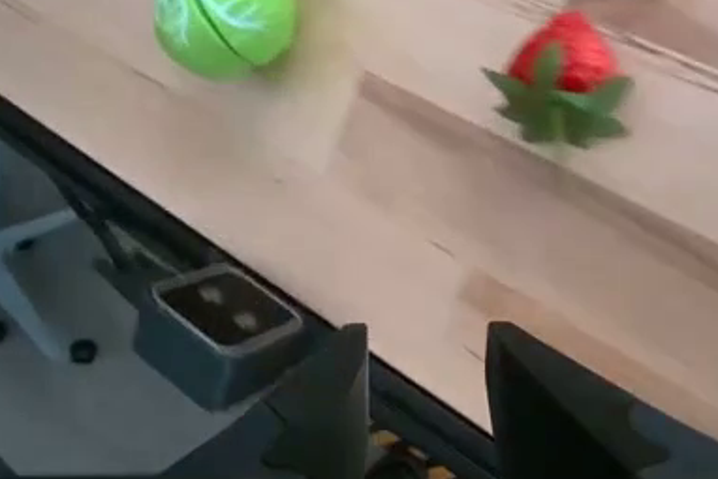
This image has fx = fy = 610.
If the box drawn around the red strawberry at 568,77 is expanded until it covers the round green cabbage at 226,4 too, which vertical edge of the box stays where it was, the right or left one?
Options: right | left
right
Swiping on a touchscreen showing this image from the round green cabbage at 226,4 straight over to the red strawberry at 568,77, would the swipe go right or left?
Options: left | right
right
